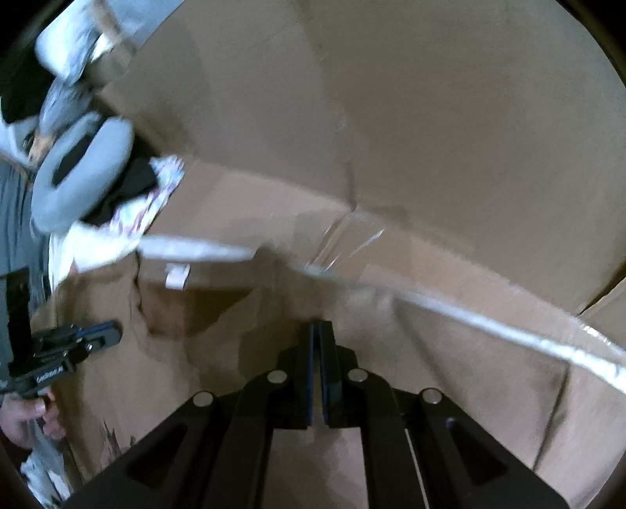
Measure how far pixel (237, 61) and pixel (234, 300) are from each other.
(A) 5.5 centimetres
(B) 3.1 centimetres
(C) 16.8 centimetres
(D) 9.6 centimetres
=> (C)
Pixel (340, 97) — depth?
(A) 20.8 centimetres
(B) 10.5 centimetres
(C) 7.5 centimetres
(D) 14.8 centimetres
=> (B)
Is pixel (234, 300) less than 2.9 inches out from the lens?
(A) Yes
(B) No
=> (B)
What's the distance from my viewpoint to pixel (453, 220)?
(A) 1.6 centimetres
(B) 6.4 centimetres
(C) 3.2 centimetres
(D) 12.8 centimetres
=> (D)
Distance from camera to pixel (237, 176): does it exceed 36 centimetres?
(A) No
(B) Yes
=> (A)
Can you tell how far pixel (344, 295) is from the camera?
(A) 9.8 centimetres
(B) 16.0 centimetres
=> (B)
